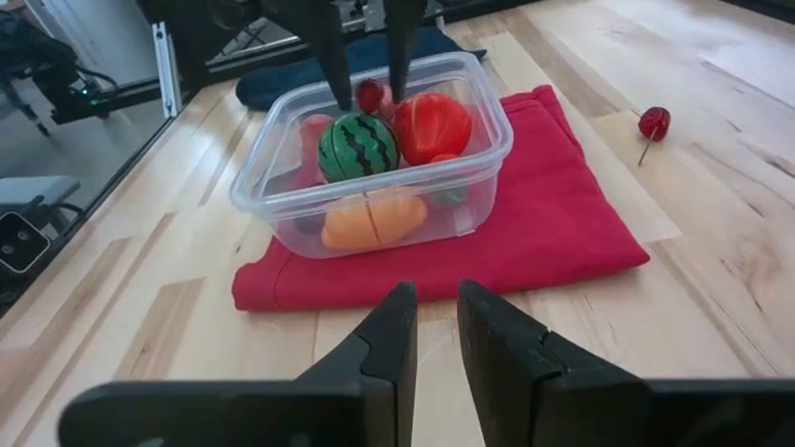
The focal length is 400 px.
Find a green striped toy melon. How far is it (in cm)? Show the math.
Pixel: (357, 150)
Edges: (320, 152), (393, 137)
Span in the image = sqrt((393 - 320)**2 + (152 - 137)**2) = 75 px
Real span ~ 5.4 cm
Depth = focal length * real span / span in the image = 400 * 5.4 / 75 = 28.8 cm
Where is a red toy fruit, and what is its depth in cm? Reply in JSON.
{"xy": [431, 122], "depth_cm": 29.8}
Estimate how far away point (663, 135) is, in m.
0.298
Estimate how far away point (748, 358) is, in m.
0.176
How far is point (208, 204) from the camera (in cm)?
38.2
